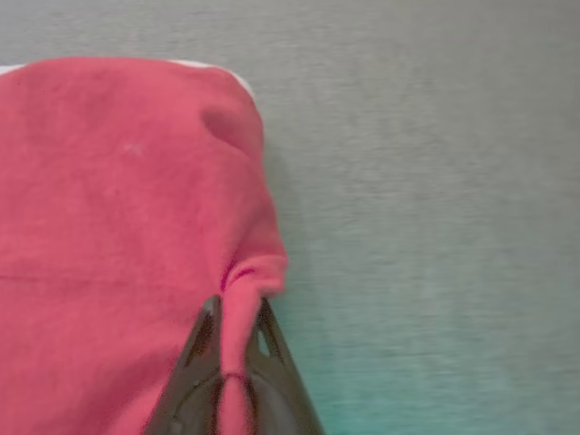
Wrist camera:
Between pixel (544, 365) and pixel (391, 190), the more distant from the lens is pixel (391, 190).
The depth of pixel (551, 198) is 166 millimeters.
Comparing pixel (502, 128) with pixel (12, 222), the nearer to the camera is pixel (12, 222).
